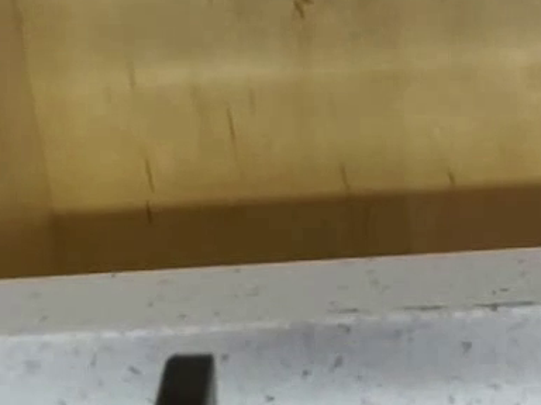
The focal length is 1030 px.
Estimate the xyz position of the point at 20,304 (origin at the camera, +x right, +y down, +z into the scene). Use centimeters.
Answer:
(-6.5, 2.7, 27.1)

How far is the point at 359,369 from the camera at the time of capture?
25.1 centimetres

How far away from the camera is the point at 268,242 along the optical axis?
1.332ft

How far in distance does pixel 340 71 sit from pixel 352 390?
0.16 meters

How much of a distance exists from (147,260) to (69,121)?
2.42 inches

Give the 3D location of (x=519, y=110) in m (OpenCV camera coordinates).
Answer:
(0.092, -0.034, 0.383)

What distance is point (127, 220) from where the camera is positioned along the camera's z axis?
1.334ft

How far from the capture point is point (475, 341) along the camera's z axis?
247 millimetres

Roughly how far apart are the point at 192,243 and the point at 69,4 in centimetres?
10.0

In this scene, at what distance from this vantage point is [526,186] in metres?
0.39

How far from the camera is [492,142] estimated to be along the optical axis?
388 millimetres

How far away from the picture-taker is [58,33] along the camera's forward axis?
0.39 metres

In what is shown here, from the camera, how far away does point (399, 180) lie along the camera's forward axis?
39.6cm

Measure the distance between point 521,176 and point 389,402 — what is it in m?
0.16

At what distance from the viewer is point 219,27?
38.3 centimetres

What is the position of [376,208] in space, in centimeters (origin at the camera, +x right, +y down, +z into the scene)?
(4.1, 0.3, 40.0)
